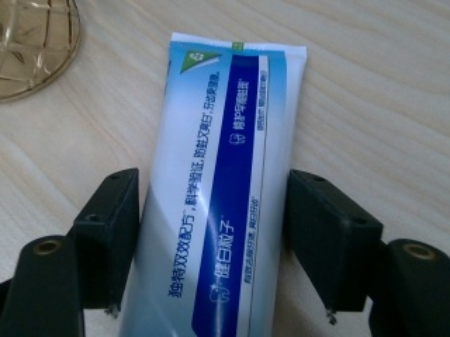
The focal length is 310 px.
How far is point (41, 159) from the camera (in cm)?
12.4
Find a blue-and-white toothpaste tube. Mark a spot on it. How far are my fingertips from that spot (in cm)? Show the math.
Where the fingertips would meet: at (206, 186), depth ≈ 11.2 cm
Blue-and-white toothpaste tube: at (200, 292), depth ≈ 8.8 cm
Forward = object depth − fingertip depth = 8.8 − 11.2 = -2.4 cm
Right of the fingertips ≈ -0.4 cm
Down from the fingertips ≈ 3.0 cm
Total distance = √(forward² + right² + down²) = √((-2.4)² + (-0.4)² + 3.0²) = 3.9 cm
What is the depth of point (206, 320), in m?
0.09
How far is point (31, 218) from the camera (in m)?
0.12
